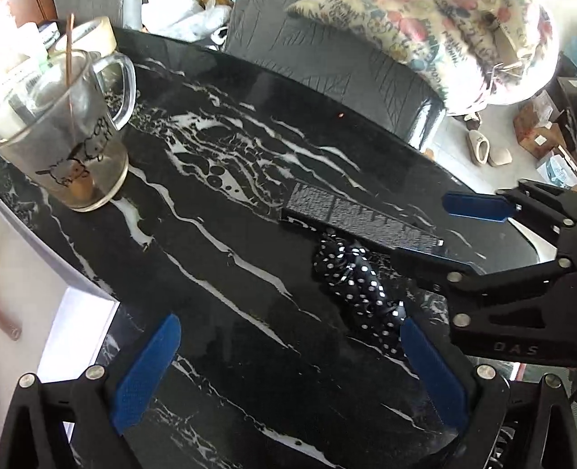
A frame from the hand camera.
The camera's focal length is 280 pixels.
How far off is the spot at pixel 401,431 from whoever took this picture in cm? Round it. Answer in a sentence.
From the viewpoint of this photo, the spot at pixel 401,431 is 15 cm away.
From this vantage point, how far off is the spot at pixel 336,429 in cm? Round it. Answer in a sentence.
The z-distance from the camera to the spot at pixel 336,429 is 15 cm.
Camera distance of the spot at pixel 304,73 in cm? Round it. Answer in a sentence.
The distance from the camera to the spot at pixel 304,73 comes out to 39 cm.
